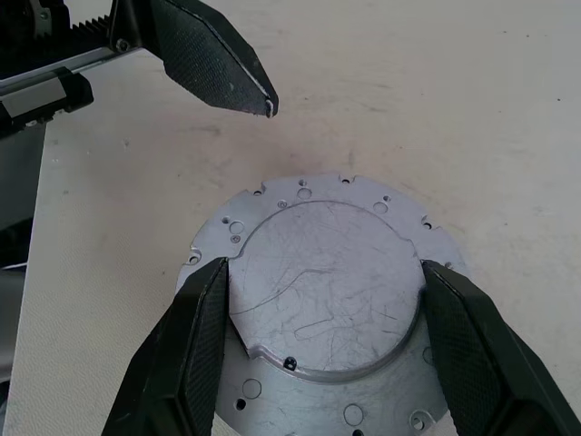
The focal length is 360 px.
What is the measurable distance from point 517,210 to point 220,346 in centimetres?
15.7

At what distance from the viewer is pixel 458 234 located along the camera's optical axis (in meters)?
0.163

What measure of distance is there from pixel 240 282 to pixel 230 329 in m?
0.012

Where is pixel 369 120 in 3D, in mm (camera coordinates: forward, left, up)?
(204, -48, 55)

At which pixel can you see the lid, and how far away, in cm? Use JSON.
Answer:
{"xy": [321, 291], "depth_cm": 9.6}

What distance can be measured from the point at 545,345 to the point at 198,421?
5.39 inches

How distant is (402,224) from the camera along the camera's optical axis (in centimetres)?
11.0

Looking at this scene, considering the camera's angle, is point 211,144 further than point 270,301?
Yes

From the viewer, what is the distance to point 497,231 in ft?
0.537

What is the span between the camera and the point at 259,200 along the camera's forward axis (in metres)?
0.117

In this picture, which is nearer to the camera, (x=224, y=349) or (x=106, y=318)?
(x=224, y=349)

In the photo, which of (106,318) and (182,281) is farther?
(106,318)

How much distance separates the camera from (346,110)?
207mm

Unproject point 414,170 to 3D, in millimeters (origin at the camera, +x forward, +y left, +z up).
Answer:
(185, -67, 24)

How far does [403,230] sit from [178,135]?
0.132m

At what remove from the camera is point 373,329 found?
0.090m

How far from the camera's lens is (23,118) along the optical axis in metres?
0.115

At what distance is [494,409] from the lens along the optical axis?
65mm
